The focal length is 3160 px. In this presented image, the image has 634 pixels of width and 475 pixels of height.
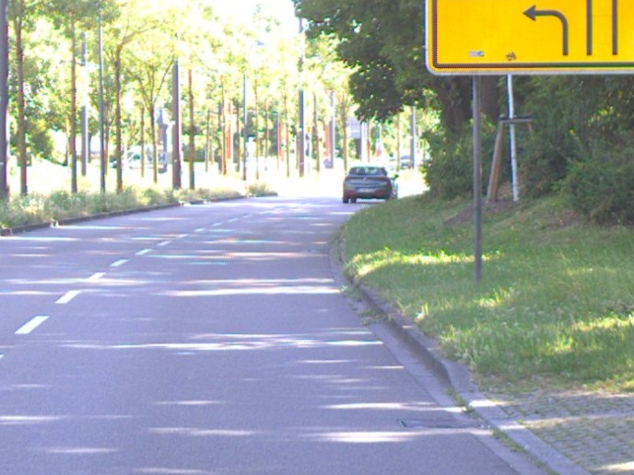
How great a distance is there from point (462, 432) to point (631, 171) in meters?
24.1

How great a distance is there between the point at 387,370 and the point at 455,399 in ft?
8.22

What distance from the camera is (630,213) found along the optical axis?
41.9 metres

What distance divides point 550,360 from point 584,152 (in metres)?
23.8

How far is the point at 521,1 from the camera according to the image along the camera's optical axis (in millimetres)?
31523

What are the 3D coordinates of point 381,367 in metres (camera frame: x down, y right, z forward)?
(0.96, 0.48, 23.45)

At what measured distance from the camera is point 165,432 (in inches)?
707

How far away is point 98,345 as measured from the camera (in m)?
25.5

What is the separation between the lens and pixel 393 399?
20.6m

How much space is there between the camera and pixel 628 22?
31.4 metres

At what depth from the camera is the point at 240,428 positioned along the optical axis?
18.3 meters

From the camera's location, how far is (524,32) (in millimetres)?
31515

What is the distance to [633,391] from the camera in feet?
68.2

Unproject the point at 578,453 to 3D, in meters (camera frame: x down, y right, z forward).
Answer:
(1.14, 1.39, 16.95)

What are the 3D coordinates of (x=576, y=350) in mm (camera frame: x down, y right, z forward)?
(782, 1814, 22239)
